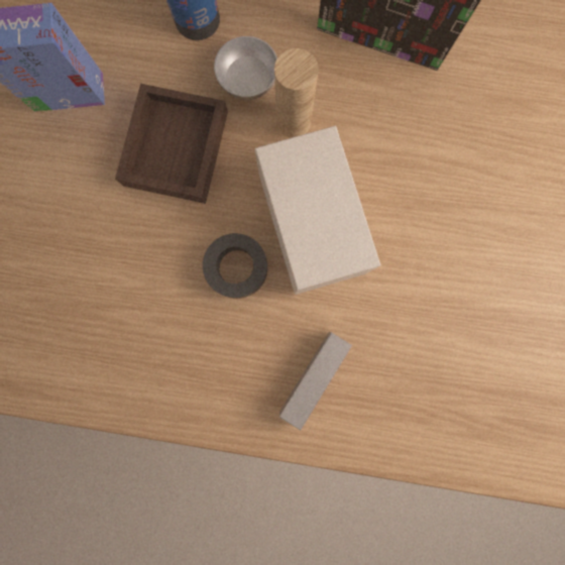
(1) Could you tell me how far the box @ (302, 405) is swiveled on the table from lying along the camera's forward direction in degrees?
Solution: 32 degrees.
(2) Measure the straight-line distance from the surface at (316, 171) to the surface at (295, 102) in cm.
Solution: 5.7 centimetres.
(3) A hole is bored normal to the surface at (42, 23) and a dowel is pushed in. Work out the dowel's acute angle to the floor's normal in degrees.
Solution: 0 degrees.
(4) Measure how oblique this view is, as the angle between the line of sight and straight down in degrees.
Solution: 6 degrees.
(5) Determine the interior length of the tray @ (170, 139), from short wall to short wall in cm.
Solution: 7.7 centimetres.
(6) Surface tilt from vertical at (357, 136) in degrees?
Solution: 90 degrees.
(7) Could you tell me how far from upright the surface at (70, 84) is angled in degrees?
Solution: 0 degrees.
